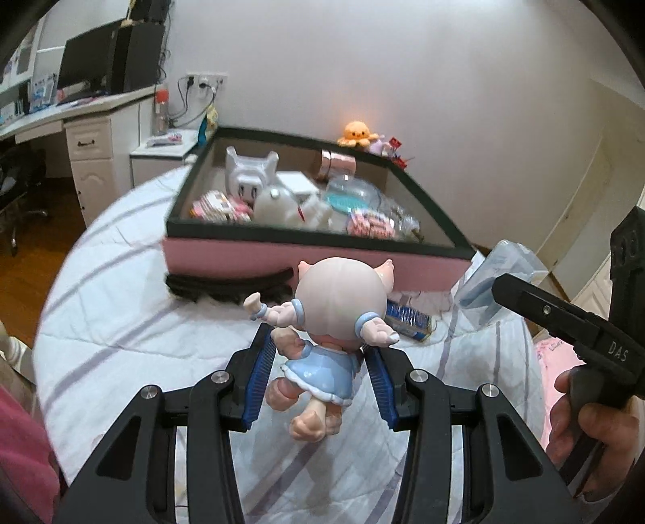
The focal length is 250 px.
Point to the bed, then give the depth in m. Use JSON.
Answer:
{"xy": [113, 323], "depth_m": 0.124}

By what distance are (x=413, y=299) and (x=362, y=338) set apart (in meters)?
0.163

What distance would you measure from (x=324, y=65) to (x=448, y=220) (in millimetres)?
1247

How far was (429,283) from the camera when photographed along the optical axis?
0.772ft

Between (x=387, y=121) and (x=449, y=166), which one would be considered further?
(x=449, y=166)

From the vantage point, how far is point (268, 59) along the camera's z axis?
0.945 m

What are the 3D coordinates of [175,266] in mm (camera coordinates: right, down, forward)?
(-97, 1, 152)

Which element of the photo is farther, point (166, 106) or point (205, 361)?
point (166, 106)

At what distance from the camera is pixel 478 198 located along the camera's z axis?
1.664 metres

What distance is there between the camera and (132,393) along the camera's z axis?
10.0 cm

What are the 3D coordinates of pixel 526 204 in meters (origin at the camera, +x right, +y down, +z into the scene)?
(2.029, -0.592, 1.707)

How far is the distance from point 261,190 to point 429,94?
1.498 meters

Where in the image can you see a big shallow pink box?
(315, 258)

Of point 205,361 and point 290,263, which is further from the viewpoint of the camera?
point 290,263

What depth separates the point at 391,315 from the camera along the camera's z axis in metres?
0.190

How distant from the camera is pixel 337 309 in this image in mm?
91

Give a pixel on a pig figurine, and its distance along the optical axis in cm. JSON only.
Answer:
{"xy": [323, 335], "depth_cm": 9.7}

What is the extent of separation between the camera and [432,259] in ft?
0.683

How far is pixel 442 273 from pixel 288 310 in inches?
7.67

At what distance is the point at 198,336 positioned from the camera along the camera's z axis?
144mm
